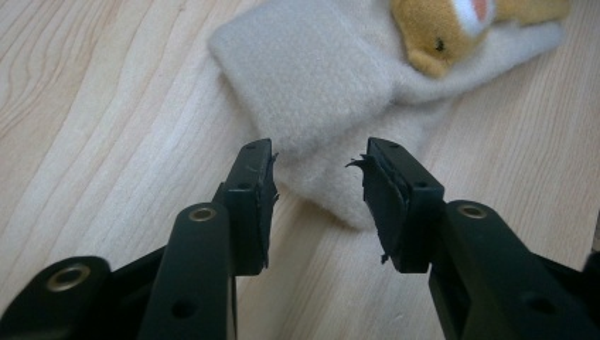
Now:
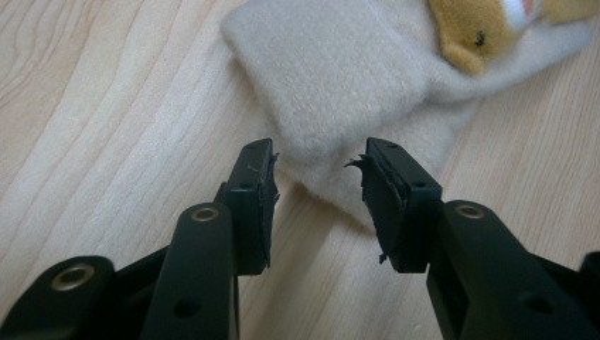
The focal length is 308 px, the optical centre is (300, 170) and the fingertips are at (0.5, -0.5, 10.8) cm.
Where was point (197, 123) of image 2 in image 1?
[190, 132]
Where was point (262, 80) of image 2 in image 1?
[242, 90]
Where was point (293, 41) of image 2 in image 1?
[270, 54]
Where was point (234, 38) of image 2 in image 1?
[218, 54]
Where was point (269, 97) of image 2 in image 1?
[249, 105]
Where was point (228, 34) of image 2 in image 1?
[214, 51]
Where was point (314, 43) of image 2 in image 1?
[289, 55]
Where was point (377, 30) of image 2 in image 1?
[346, 40]
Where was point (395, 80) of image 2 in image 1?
[362, 84]
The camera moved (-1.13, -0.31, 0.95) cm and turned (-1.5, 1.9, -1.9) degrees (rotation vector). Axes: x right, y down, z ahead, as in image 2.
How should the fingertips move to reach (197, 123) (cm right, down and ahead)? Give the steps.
Match in image 1: (190, 132)
Lens distortion: small
With the camera's turn undone = (190, 132) rotated by (1.5, -1.9, 1.9) degrees = (179, 119)
Disparity in x = 179 - 197 = -18 px
Pixels from centre = 179 - 300 = -121 px
Depth = (focal length * move right - pixels from centre * move ahead) / disparity = (308 * (-1.13) - (-121) * 0.95) / (-18) = (-348.04 - (-114.95)) / (-18) = -233.09 / (-18) = 12.9 cm
Right of the camera = (x - centre x) * depth / focal length = (197 - 300) * 12.9 / 308 = -4.3 cm
Down from the camera = (y - centre y) * depth / focal length = (123 - 170) * 12.9 / 308 = -2.0 cm
Offset = (right, down, depth) - fingertips = (-4.3, -2.0, 12.9) - (0.5, -0.5, 10.8) = (-4.8, -1.5, 2.1) cm
Between the fingers? no
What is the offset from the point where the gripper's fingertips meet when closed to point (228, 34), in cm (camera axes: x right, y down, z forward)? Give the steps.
Match in image 1: (214, 51)
Lens distortion: small
With the camera's turn undone = (214, 51) rotated by (1.5, -1.9, 1.9) degrees = (206, 37)
Disparity in x = 206 - 228 = -22 px
Pixels from centre = 206 - 300 = -94 px
Depth = (focal length * move right - pixels from centre * move ahead) / disparity = (308 * (-1.13) - (-94) * 0.95) / (-22) = (-348.04 - (-89.3)) / (-22) = -258.74 / (-22) = 11.8 cm
Right of the camera = (x - centre x) * depth / focal length = (228 - 300) * 11.8 / 308 = -2.8 cm
Down from the camera = (y - centre y) * depth / focal length = (34 - 170) * 11.8 / 308 = -5.2 cm
Offset = (right, down, depth) - fingertips = (-2.8, -5.2, 11.8) - (0.5, -0.5, 10.8) = (-3.3, -4.7, 1.0) cm
Between the fingers? no
